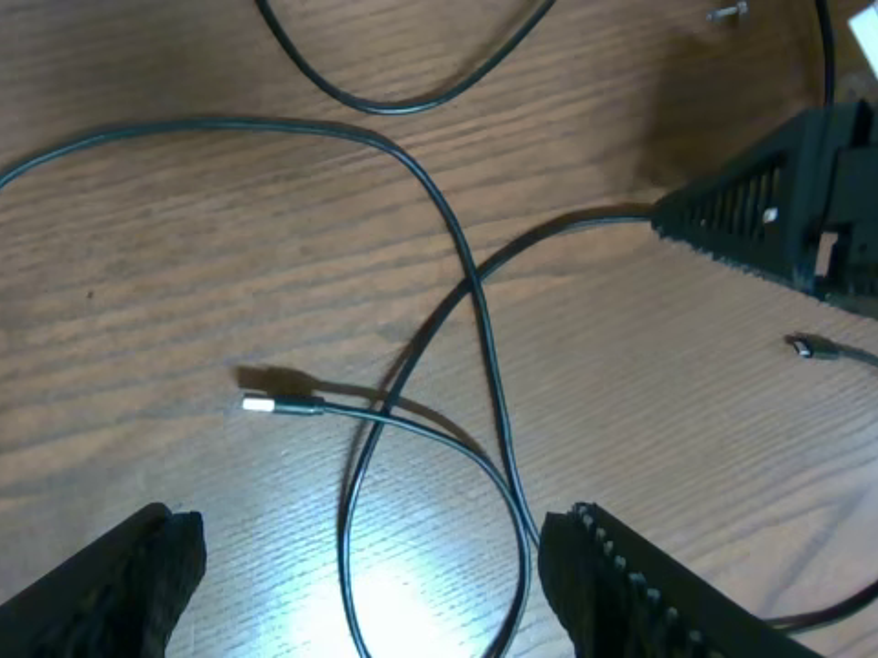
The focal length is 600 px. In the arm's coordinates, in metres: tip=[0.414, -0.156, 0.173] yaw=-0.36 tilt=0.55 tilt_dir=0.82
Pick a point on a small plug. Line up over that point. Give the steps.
Small plug: pixel (814, 348)
Where the gripper would land: (279, 420)
Error right in the image ≈ 0.298 m
Error up in the image ≈ 0.037 m
Image right, in the arm's axes = (cos(yaw), sin(yaw)) = (cos(-0.36), sin(-0.36)) = (0.936, -0.352)
Image up, in the arm's axes = (-sin(yaw), cos(yaw)) = (0.352, 0.936)
Move = error right × image right + error up × image up = 0.298 × (0.936, -0.352) + 0.037 × (0.352, 0.936) = (0.292, -0.070) m
Target = tip + move = (0.414, -0.156) + (0.292, -0.070) = (0.706, -0.226) m
Distance to move = √(0.292² + (-0.070)²) = 0.300 m
Lined up before moving (within 0.02 m)? 0.300 ≥ 0.02, so no
